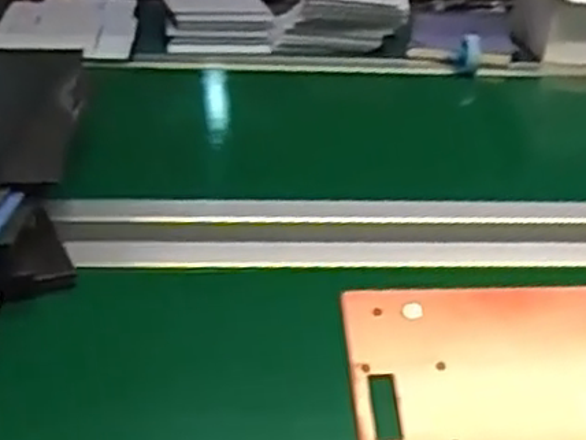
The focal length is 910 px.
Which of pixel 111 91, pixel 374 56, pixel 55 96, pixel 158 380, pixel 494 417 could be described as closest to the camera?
pixel 494 417

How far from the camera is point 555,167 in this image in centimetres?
133.2

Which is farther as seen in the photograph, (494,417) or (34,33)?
(34,33)

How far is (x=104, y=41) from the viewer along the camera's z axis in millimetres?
1212

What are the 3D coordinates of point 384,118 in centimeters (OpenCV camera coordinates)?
(12.6, -14.0, 127.3)

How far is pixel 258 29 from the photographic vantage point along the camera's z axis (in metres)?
1.293

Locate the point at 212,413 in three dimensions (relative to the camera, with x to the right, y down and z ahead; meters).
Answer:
(-0.068, 0.163, 0.767)

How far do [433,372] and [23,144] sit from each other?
1.598ft

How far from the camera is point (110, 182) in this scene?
111.7 cm

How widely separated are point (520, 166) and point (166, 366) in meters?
0.751

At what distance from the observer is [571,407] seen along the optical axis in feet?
1.297

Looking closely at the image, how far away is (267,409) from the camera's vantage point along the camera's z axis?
78.2 cm

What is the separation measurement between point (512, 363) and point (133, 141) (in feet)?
2.677

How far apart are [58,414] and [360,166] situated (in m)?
0.702

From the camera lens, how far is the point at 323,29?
4.180 feet

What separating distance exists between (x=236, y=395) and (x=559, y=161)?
2.432 ft

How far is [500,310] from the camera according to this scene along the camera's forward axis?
42.1cm

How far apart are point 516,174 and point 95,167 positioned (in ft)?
1.999

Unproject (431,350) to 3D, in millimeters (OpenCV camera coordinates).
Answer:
(62, 58, 403)

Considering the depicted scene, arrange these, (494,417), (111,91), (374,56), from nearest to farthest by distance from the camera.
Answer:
(494,417), (111,91), (374,56)

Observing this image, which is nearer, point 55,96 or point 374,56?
point 55,96

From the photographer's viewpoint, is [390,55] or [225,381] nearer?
[225,381]

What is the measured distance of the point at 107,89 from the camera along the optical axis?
1113 mm
